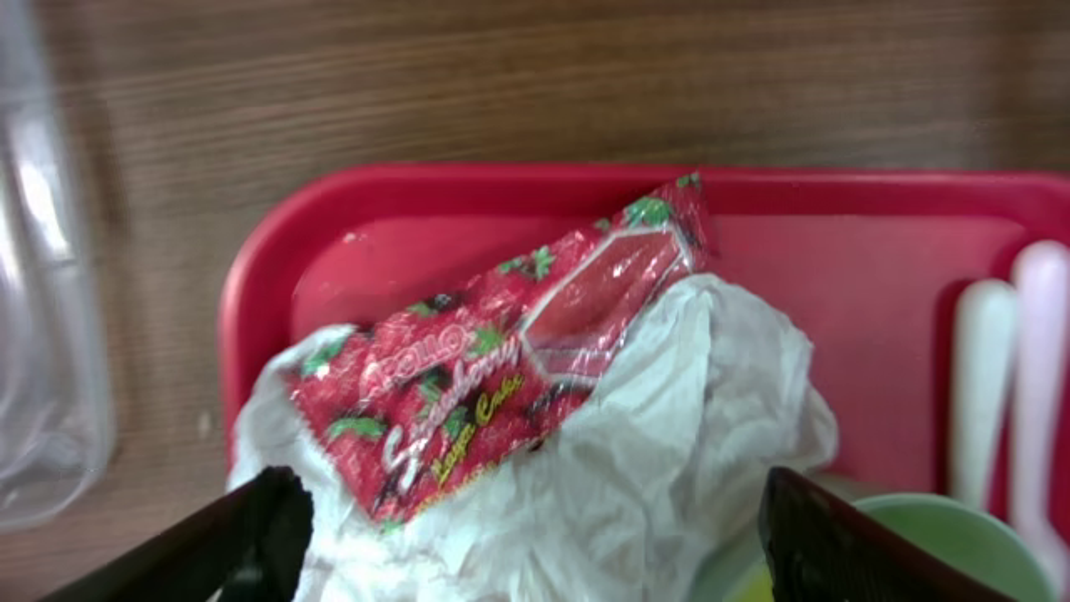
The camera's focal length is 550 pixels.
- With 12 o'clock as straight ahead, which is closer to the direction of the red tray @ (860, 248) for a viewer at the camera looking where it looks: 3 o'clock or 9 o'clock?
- 3 o'clock
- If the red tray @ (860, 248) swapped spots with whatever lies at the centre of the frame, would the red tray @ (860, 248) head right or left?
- left
